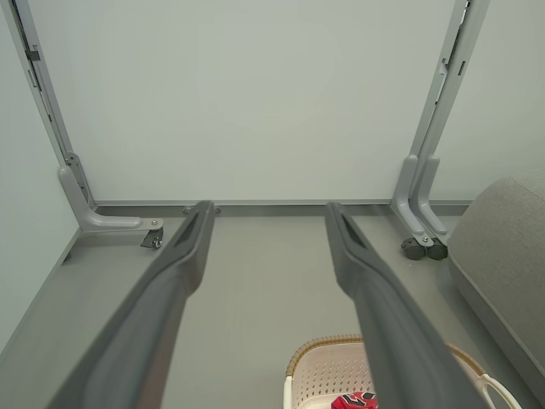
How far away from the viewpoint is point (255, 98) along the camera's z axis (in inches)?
27.48

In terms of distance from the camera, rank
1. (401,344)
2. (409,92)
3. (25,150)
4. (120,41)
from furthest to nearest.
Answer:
(409,92), (120,41), (25,150), (401,344)

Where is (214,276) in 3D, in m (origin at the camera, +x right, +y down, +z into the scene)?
(-0.149, 0.185, 0.722)

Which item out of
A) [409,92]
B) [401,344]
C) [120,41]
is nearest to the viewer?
[401,344]

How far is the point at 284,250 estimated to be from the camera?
2.662 feet

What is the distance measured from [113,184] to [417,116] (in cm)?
88.6

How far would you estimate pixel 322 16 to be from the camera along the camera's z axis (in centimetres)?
61.0

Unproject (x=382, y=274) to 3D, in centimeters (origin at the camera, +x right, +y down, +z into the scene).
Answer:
(2.9, 1.9, 7.6)

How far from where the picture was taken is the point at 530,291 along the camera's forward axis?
1.548 ft

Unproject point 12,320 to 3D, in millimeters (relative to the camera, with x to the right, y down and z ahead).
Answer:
(-466, 210, 467)

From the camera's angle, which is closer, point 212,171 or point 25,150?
point 25,150

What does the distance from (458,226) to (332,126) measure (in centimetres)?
38.8

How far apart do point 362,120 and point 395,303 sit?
768 millimetres

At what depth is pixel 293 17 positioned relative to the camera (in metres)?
0.61

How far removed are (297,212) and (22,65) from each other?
2.615 ft

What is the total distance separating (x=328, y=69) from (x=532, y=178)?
48.2cm

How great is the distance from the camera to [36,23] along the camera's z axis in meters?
0.55

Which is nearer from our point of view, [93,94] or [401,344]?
[401,344]

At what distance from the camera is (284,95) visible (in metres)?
0.70

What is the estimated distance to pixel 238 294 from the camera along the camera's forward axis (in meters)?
0.68

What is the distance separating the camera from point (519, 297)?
49.2 cm

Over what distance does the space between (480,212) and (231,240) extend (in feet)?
2.02

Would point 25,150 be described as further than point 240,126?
No
